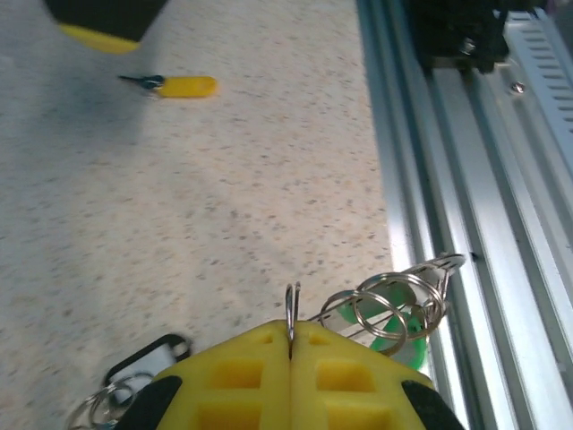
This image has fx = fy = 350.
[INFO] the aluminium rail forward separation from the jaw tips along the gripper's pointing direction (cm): 17
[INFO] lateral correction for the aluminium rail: right
